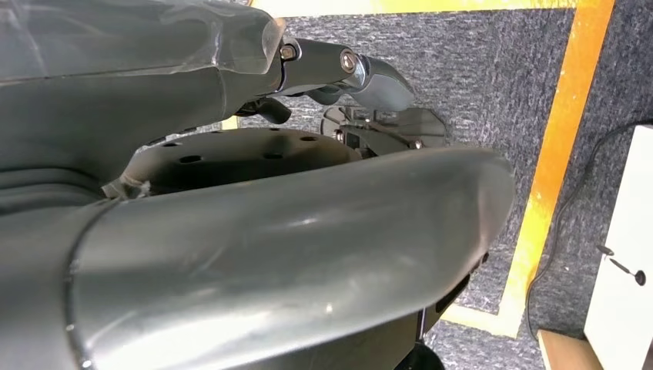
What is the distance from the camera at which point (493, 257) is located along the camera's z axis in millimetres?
688
